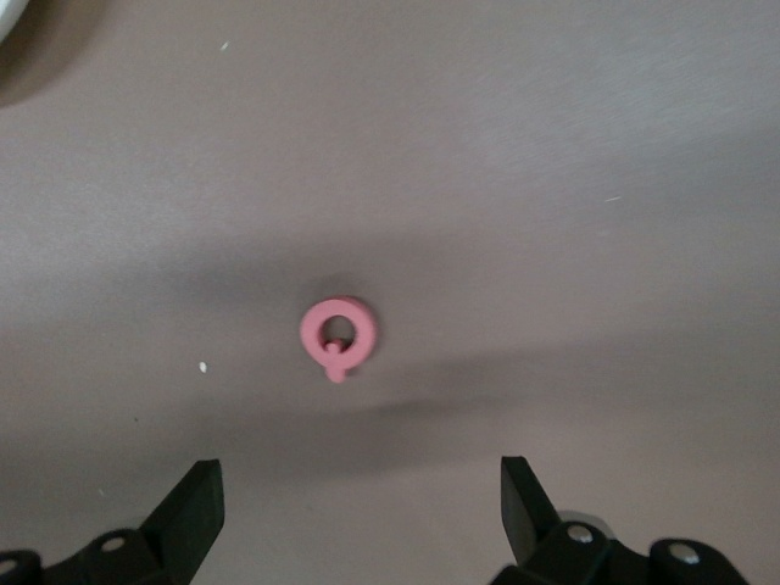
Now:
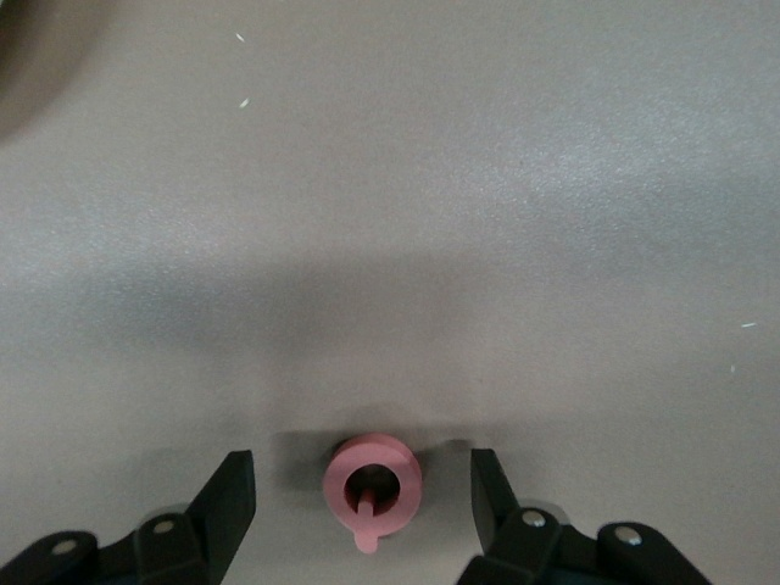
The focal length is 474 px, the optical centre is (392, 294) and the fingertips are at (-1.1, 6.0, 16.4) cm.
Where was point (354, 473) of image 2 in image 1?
[324, 326]
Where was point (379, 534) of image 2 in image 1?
[345, 367]
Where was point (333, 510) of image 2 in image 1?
[309, 350]
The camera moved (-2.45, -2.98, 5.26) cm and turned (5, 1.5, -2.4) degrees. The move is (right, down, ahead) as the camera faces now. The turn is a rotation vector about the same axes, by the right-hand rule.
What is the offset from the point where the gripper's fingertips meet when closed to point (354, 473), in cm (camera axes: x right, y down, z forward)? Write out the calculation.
In image 1: (324, 326)
Lens distortion: small
Without the rotation = (324, 326) rotated by (-5, -1.5, 2.4) degrees = (308, 365)
Parallax in y = 365 - 473 = -108 px
Pixels from centre = 365 - 294 = 71 px
Depth = (focal length · move down - pixels from centre · move ahead) / parallax = (474 · (-2.98) - 71 · 5.26) / (-108) = (-1412.52 - 373.46) / (-108) = -1785.98 / (-108) = 16.5 cm
Right of the camera = (x - centre x) · depth / focal length = (354 - 392) · 16.5 / 474 = -1.3 cm
Down from the camera = (y - centre y) · depth / focal length = (473 - 294) · 16.5 / 474 = 6.2 cm
Offset = (right, down, depth) - fingertips = (-1.3, 6.2, 16.5) - (-1.1, 6.0, 16.4) = (-0.2, 0.2, 0.1) cm
Between the fingers? yes
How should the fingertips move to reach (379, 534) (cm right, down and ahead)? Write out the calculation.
In image 1: (345, 367)
Lens distortion: small
Without the rotation = (345, 367) rotated by (-5, -1.5, 2.4) degrees = (328, 408)
Parallax in y = 408 - 534 = -126 px
Pixels from centre = 408 - 294 = 114 px
Depth = (focal length · move down - pixels from centre · move ahead) / parallax = (474 · (-2.98) - 114 · 5.26) / (-126) = (-1412.52 - 599.64) / (-126) = -2012.16 / (-126) = 16.0 cm
Right of the camera = (x - centre x) · depth / focal length = (379 - 392) · 16.0 / 474 = -0.4 cm
Down from the camera = (y - centre y) · depth / focal length = (534 - 294) · 16.0 / 474 = 8.1 cm
Offset = (right, down, depth) - fingertips = (-0.4, 8.1, 16.0) - (-1.1, 6.0, 16.4) = (0.7, 2.1, -0.4) cm
Between the fingers? no
